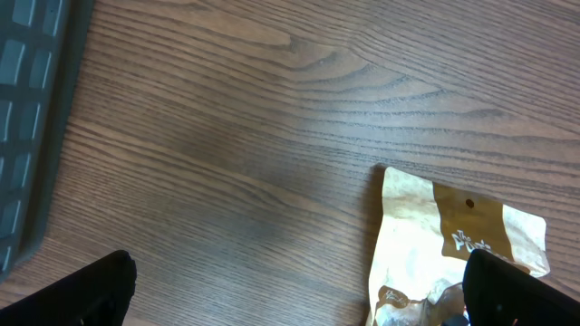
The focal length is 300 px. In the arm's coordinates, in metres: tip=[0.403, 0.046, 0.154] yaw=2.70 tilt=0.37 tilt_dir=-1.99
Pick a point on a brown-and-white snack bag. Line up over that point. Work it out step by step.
Brown-and-white snack bag: at (444, 221)
Spot straight below the gripper: (292, 185)
Gap right in the picture ≈ 0.119 m
Gap up in the picture ≈ -0.021 m
Picture right, in the arm's axes = (cos(yaw), sin(yaw)) = (cos(2.70), sin(2.70)) = (-0.904, 0.427)
Picture up, in the arm's axes = (-sin(yaw), cos(yaw)) = (-0.427, -0.904)
Move = gap right × picture right + gap up × picture up = 0.119 × (-0.904, 0.427) + (-0.021) × (-0.427, -0.904) = (-0.099, 0.070) m
Goal = tip + move = (0.403, 0.046) + (-0.099, 0.070) = (0.304, 0.116) m
Distance to move = √((-0.099)² + 0.070²) = 0.121 m
Lined up already (within 0.02 m)? 0.121 ≥ 0.02, so no
